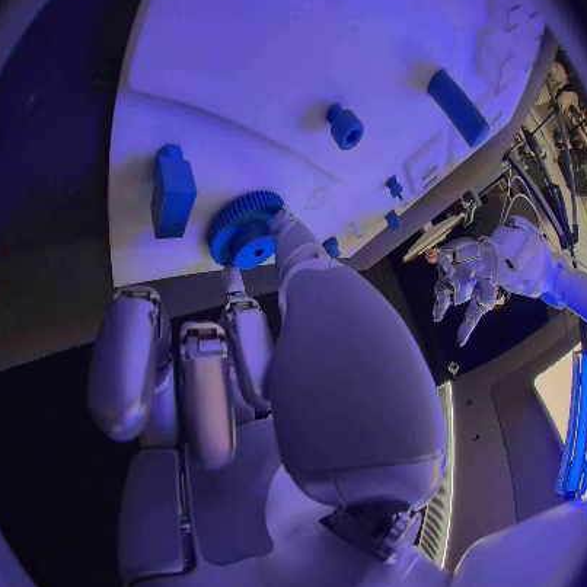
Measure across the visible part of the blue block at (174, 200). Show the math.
True span ≈ 3.2 cm
Edges: (174, 144), (174, 238)
Span in the image = 238 - 144 = 94 px
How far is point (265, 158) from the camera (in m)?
0.095
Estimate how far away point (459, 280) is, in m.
0.202
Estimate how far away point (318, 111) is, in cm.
7.2
